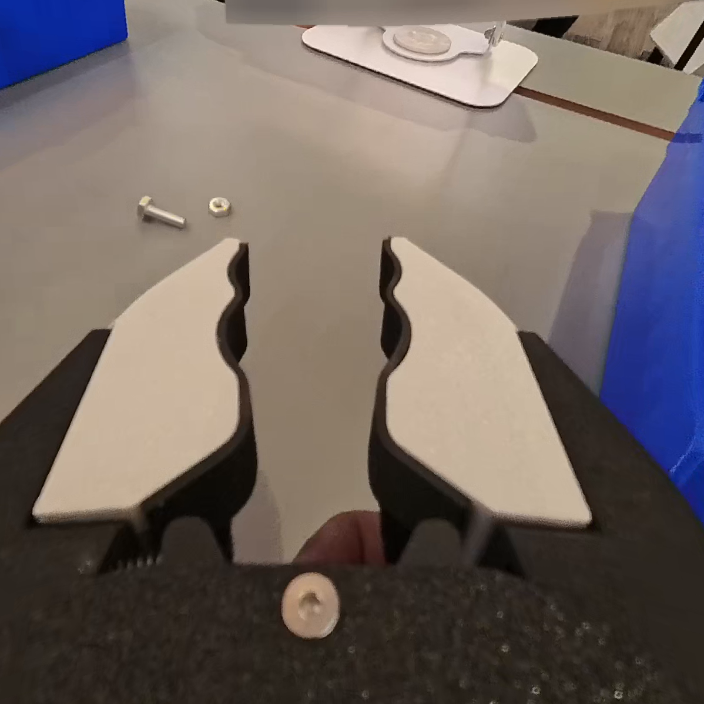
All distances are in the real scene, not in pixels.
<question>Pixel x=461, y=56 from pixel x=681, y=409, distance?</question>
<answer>0.46 metres</answer>
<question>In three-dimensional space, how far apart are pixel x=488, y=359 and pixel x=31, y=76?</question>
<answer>0.47 metres</answer>
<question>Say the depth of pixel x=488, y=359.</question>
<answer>0.09 metres</answer>
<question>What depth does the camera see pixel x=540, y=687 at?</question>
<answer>0.05 metres</answer>
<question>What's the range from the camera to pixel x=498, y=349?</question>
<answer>0.09 metres</answer>
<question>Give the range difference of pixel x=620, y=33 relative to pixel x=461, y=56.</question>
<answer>1.98 metres</answer>
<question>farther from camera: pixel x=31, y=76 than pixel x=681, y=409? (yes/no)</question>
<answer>yes</answer>
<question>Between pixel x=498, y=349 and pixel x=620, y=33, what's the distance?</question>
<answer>3.26 metres</answer>
